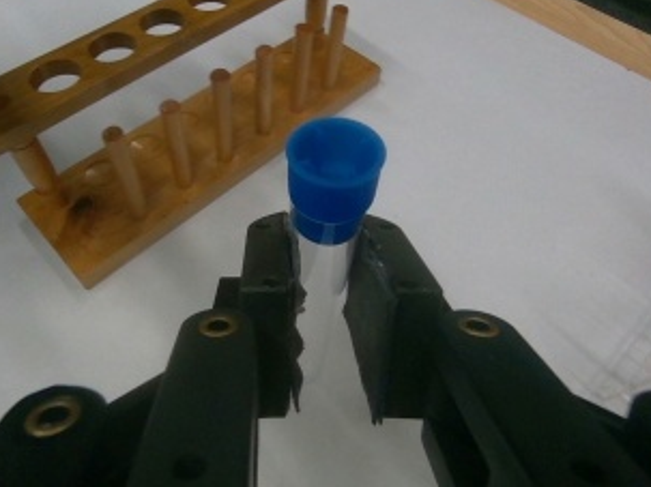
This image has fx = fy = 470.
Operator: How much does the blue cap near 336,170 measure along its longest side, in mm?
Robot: 22 mm
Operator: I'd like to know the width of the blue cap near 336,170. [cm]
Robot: 1.4 cm
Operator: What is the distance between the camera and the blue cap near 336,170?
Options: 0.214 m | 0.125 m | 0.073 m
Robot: 0.073 m
